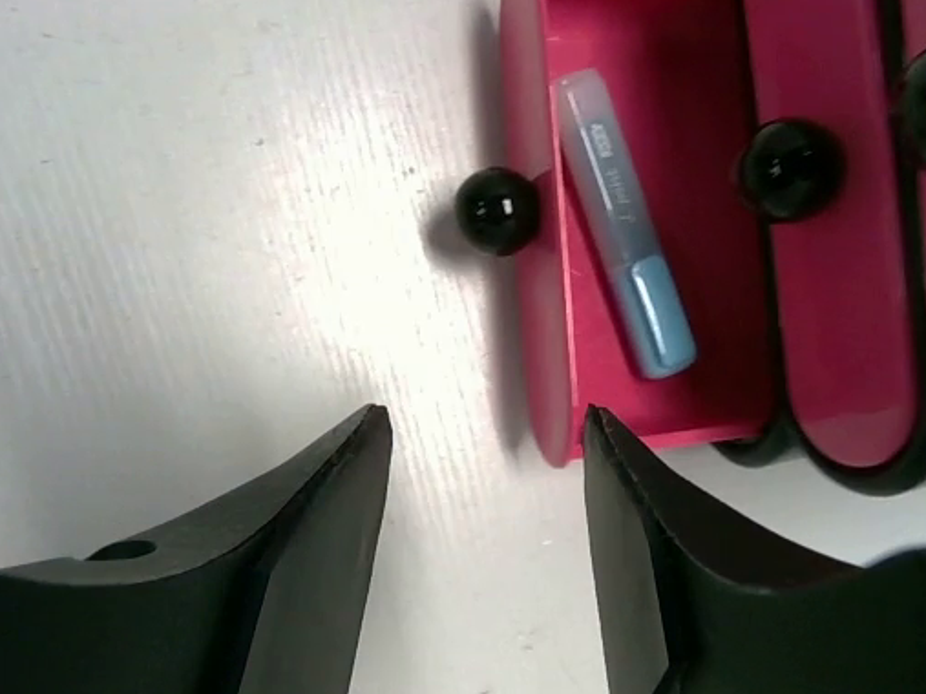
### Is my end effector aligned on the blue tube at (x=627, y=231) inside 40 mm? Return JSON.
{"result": false}

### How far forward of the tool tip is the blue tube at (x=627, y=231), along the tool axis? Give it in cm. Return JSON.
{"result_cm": 11.9}

